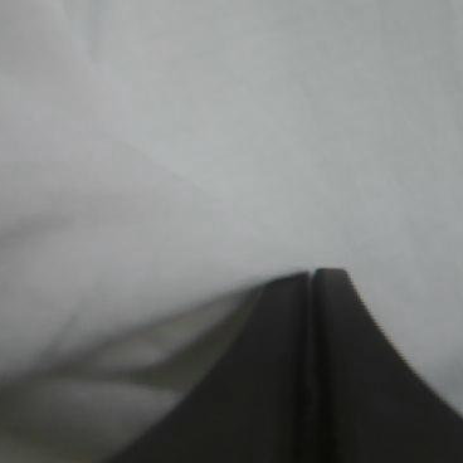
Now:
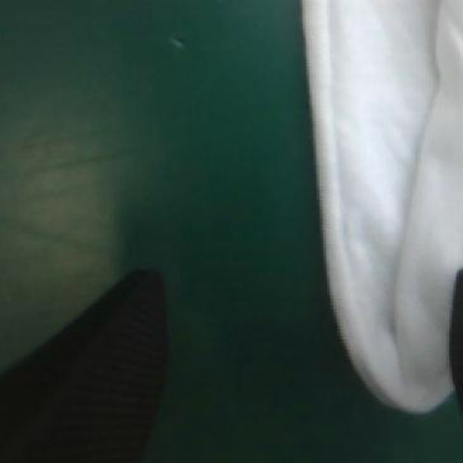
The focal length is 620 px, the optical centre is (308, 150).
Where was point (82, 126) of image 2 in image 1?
out of view
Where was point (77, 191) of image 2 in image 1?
out of view
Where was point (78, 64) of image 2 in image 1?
out of view
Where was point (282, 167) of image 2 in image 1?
out of view
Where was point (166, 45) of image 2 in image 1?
out of view
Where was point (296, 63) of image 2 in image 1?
out of view
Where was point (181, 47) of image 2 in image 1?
out of view
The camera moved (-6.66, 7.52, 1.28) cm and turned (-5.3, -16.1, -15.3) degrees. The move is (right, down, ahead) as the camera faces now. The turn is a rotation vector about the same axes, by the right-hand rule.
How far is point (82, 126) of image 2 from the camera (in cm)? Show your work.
Same point in image 1: out of view, so can't triangulate
Depth by eye: about 13.6 cm
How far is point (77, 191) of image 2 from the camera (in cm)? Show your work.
Same point in image 1: out of view, so can't triangulate
Depth by eye: about 13.8 cm
